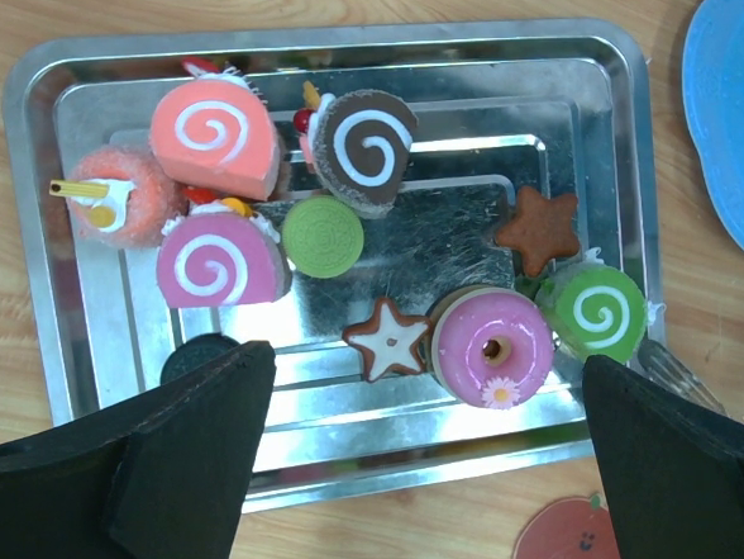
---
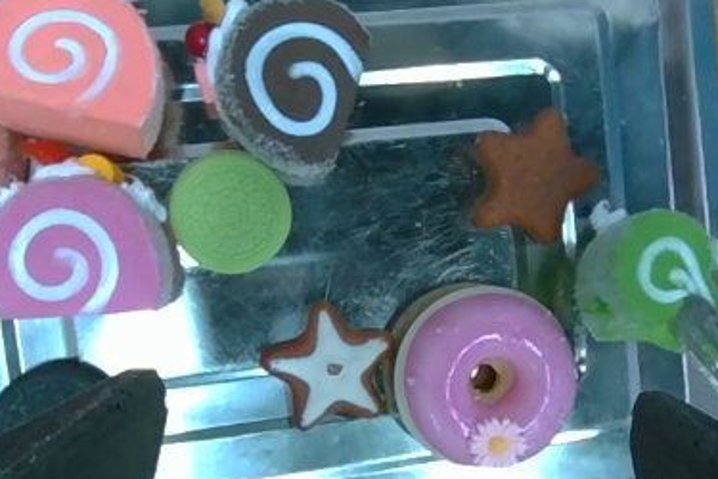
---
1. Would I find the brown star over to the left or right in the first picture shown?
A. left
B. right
B.
